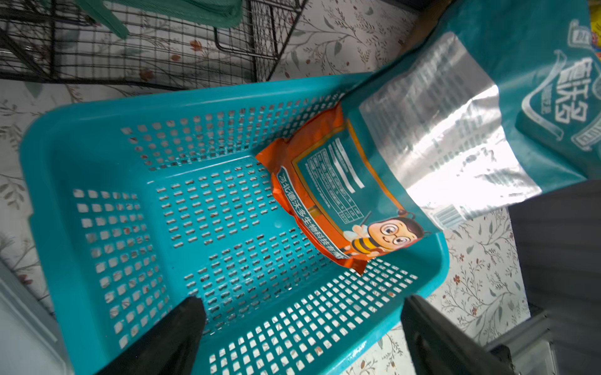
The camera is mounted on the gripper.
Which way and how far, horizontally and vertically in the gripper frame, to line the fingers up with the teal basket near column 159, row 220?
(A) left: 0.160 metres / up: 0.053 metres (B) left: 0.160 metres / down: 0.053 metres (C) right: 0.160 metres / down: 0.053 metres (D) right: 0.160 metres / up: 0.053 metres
B
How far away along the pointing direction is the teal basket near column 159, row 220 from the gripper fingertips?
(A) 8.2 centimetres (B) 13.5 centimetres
B
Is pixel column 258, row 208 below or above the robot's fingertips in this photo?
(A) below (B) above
B
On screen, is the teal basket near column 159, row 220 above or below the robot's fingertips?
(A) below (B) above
B
